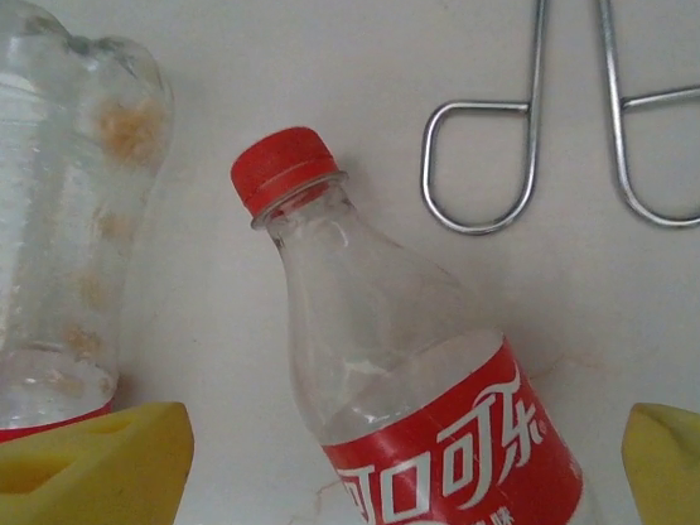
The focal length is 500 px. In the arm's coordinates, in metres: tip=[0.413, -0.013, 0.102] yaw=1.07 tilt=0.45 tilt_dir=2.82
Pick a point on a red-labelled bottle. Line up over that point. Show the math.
Red-labelled bottle: at (416, 379)
Spot straight below the gripper: (417, 388)
Error right in the picture ≈ 0.000 m
Error up in the picture ≈ 0.002 m
Picture right, in the arm's axes = (cos(yaw), sin(yaw)) = (cos(1.07), sin(1.07)) = (0.480, 0.877)
Picture up, in the arm's axes = (-sin(yaw), cos(yaw)) = (-0.877, 0.480)
Move = error right · picture right + error up · picture up = 0.000 · (0.480, 0.877) + 0.002 · (-0.877, 0.480) = (-0.002, 0.001) m
New position = tip + move = (0.413, -0.013) + (-0.002, 0.001) = (0.411, -0.012) m
Length of the move = √((-0.002)² + 0.001²) = 0.002 m
Lined up already (within 0.02 m)? 0.002 < 0.02, so yes
